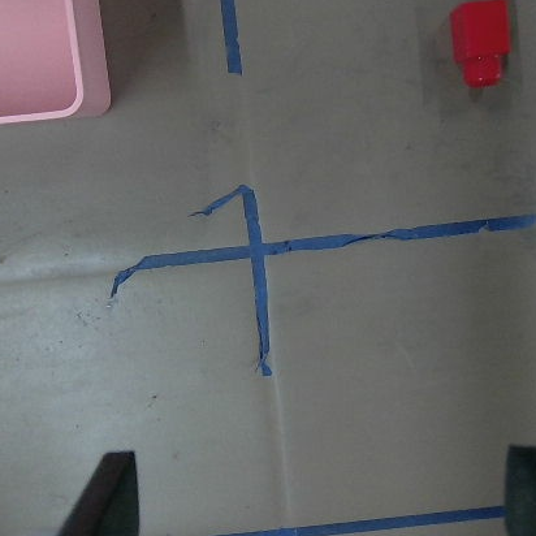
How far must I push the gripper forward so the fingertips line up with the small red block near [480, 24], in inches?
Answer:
11.0 in
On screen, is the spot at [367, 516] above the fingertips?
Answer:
No
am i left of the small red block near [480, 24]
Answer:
Yes
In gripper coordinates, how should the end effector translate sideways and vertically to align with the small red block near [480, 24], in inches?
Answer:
5.1 in right / 7.1 in up
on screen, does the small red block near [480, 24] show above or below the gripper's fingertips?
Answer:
Above
